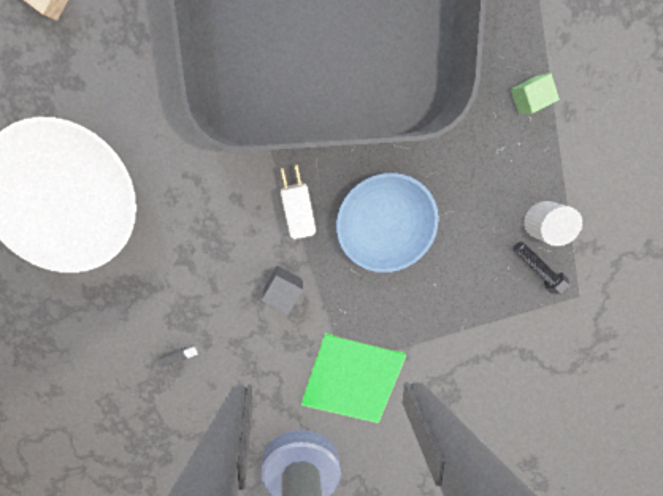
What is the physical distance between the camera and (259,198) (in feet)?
1.271

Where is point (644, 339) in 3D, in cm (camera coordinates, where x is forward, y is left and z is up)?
(47.4, -32.6, -9.8)

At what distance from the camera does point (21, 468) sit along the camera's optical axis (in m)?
0.446

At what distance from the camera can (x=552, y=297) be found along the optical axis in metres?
0.446

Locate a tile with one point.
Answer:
(352, 377)

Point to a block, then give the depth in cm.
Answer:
(283, 290), 38.5 cm

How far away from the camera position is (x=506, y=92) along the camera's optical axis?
383 mm

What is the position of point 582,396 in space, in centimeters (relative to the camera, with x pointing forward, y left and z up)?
(48.9, -27.4, -16.6)

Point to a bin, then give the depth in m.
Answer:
(325, 5), 0.344 m

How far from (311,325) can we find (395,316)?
0.087 metres

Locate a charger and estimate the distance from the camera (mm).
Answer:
[297, 208], 364 mm

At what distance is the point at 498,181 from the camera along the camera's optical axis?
405 millimetres

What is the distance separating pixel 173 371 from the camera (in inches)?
16.92

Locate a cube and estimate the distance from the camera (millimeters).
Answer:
(535, 94), 364 millimeters

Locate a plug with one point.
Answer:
(178, 355)

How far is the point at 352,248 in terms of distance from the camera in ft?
1.300

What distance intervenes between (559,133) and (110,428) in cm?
55.2

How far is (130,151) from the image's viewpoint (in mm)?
362
